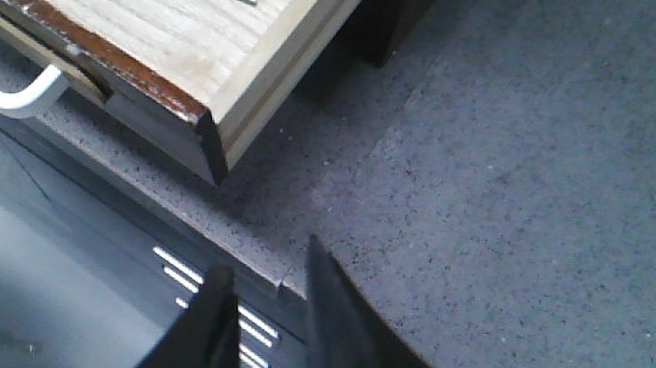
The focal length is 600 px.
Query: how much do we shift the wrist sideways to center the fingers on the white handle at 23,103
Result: Looks like 10.9cm to the left.
